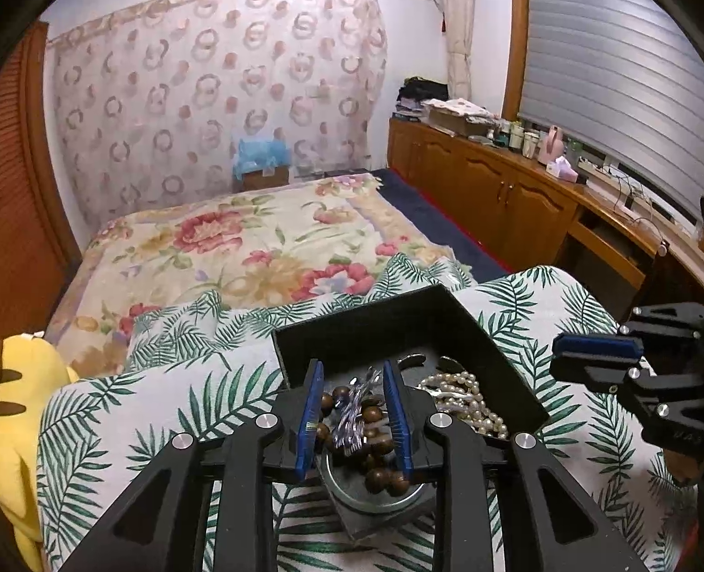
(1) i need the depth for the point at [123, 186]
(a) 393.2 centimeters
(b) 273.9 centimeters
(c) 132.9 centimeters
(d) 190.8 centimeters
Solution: (c) 132.9 centimeters
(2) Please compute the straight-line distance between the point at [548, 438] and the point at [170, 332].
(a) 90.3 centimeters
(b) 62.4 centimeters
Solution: (b) 62.4 centimeters
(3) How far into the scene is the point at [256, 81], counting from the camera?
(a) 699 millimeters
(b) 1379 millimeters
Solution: (b) 1379 millimeters
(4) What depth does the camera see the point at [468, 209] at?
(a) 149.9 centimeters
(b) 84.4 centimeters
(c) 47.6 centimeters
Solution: (a) 149.9 centimeters
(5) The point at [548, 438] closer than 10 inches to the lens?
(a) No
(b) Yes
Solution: (b) Yes
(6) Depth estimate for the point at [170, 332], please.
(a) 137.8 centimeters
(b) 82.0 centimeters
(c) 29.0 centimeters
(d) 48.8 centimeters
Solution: (d) 48.8 centimeters
